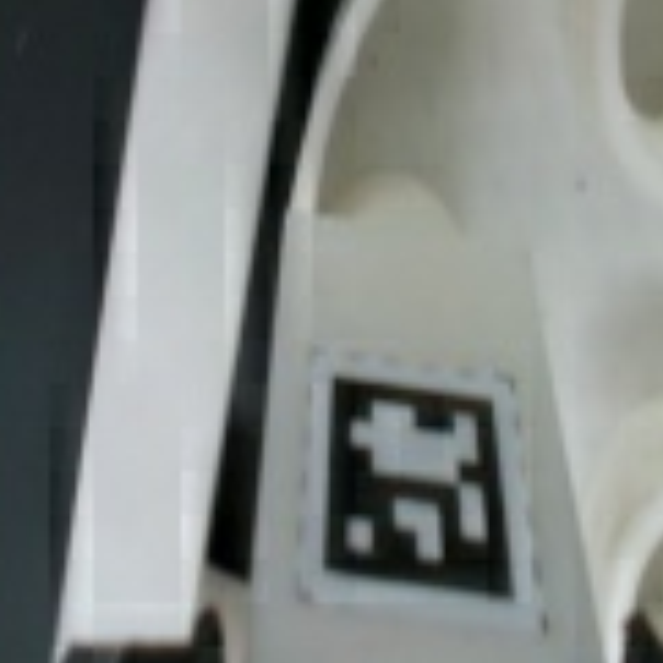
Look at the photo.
Can you tell how far the spot at column 8, row 298 is from the camera?
1) 81 mm 2) 166 mm 3) 39 mm
Answer:
2)
Can you tell how far the spot at column 2, row 216 is from the camera?
1) 59 mm 2) 35 mm 3) 98 mm 4) 163 mm
Answer:
4)
Can you tell how far the spot at column 123, row 397 is from the camera?
1) 138 mm 2) 73 mm 3) 39 mm 4) 21 mm
Answer:
1)
Can you tell how far the spot at column 408, row 189 is from the camera?
1) 595 mm 2) 301 mm 3) 152 mm
Answer:
3)
Can you tell how far the spot at column 545, row 68 is from the camera?
1) 248 mm 2) 150 mm
Answer:
2)
